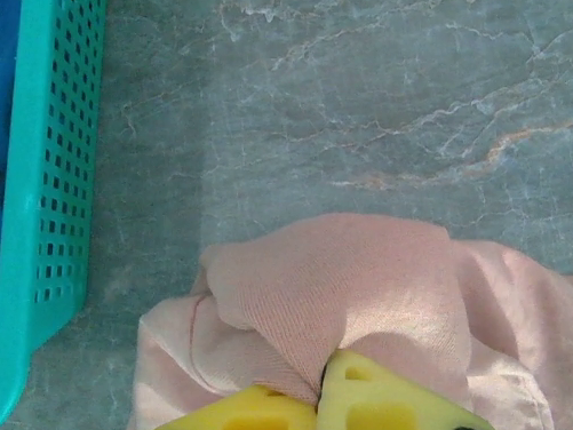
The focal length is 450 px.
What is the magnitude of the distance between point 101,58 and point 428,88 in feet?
0.666

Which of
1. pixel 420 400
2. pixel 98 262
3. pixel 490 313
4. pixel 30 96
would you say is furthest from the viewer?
pixel 98 262

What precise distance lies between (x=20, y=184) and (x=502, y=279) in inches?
8.46

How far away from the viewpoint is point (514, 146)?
0.257 m

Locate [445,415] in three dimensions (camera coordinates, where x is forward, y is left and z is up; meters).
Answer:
(0.064, -0.023, -0.029)

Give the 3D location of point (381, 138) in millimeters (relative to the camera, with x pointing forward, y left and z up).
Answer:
(267, -57, 46)

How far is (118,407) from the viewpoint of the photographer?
0.268m

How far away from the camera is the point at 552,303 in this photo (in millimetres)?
218

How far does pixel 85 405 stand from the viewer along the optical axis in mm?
270

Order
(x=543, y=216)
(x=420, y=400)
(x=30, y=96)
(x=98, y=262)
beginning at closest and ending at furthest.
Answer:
(x=420, y=400)
(x=30, y=96)
(x=543, y=216)
(x=98, y=262)

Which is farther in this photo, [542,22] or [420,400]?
[542,22]

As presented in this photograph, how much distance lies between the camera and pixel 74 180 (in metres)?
0.244

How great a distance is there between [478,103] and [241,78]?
145mm

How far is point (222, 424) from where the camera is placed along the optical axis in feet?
0.217

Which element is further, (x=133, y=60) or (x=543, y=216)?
(x=133, y=60)

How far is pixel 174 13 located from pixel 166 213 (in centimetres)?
12.9

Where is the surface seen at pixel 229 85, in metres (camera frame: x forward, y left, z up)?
(0.280, 0.035, 0.080)

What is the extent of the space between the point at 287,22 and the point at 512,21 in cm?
13.8

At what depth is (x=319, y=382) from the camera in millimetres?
75

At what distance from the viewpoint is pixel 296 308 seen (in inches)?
3.26

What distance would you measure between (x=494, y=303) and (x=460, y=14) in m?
0.176

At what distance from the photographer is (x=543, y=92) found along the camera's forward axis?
258 mm

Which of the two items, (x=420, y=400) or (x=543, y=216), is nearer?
(x=420, y=400)
